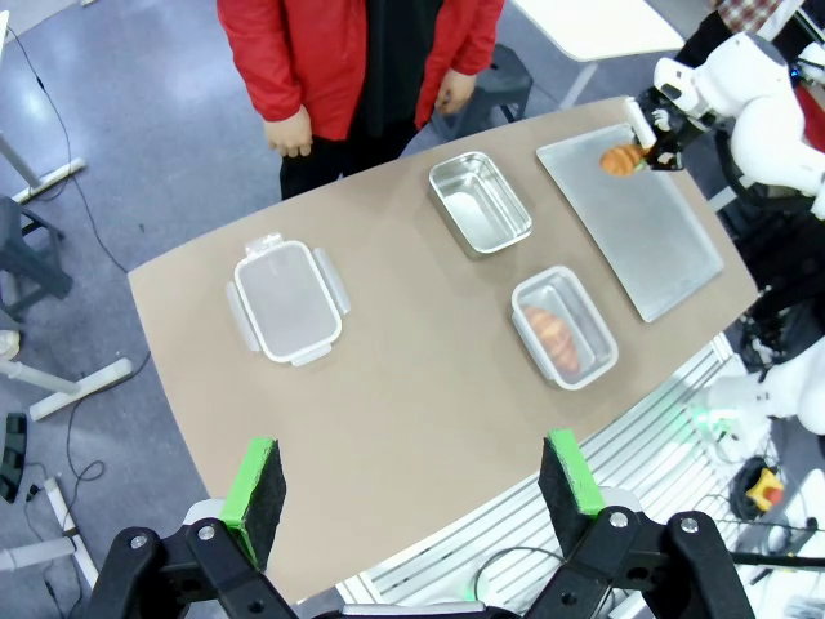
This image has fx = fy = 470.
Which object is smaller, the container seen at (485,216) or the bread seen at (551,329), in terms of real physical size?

the bread

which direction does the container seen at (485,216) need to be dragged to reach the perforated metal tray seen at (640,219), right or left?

right

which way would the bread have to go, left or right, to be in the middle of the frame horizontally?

left

